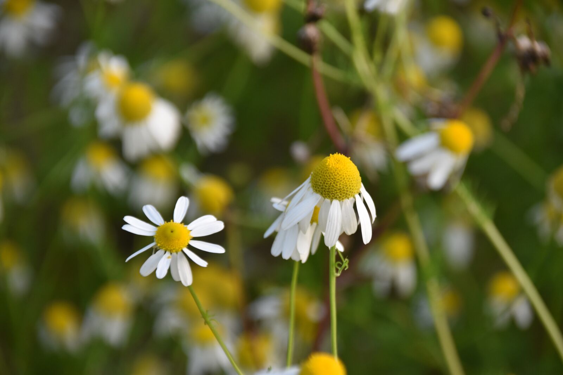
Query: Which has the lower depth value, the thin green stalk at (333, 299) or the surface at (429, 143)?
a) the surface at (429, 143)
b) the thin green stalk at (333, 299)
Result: b
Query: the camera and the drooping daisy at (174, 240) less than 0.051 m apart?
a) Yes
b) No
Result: b
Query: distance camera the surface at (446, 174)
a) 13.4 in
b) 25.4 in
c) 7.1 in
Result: c
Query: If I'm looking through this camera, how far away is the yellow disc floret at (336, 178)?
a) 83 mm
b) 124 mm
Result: b
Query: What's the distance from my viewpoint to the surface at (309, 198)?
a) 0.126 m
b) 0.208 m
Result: a
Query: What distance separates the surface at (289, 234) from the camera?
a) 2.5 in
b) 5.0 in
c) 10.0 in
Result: b
